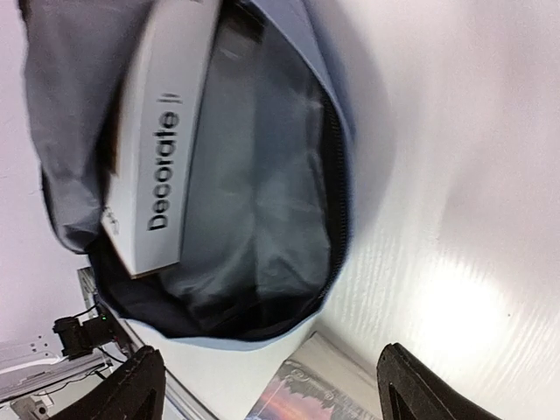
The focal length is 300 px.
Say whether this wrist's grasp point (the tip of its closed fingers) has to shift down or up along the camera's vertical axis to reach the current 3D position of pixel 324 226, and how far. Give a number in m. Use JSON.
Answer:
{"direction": "up", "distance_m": 0.044}

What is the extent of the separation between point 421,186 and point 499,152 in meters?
0.043

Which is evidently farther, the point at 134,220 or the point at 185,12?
the point at 134,220

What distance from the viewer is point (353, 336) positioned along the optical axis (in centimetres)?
17.7

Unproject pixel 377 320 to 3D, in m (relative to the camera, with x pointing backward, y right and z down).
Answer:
(-0.164, 0.062, 0.065)

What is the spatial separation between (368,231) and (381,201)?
19mm

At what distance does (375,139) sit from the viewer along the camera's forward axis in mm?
146

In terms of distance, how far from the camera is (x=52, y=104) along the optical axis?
163mm

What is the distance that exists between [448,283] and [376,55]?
0.122 metres

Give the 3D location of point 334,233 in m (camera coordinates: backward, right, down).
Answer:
(-0.130, 0.027, 0.010)

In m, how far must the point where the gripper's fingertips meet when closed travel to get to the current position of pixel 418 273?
0.090

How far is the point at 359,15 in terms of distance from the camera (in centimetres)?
13.4

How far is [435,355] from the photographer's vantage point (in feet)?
0.465

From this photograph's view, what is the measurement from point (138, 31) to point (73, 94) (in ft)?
0.203

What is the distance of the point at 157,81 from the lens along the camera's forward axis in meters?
0.164

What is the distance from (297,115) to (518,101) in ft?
0.333

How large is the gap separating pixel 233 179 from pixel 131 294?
15.1cm

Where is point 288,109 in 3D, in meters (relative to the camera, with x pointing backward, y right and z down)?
(-0.132, 0.007, -0.046)

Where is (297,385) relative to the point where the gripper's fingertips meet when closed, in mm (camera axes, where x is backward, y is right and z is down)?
(-86, 13, 66)

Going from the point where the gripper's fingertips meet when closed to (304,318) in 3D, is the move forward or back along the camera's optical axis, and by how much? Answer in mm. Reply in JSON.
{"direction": "forward", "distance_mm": 39}

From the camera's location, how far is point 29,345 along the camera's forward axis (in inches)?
15.46

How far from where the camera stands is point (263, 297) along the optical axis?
171mm

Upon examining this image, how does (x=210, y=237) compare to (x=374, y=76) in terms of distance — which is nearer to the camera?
(x=374, y=76)

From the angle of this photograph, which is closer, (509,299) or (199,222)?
(509,299)

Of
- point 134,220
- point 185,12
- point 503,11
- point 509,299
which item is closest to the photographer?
point 503,11

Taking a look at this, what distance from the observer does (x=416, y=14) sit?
0.377 ft

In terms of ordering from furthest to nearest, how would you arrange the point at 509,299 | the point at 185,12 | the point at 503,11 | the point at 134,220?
the point at 134,220 > the point at 185,12 > the point at 509,299 > the point at 503,11
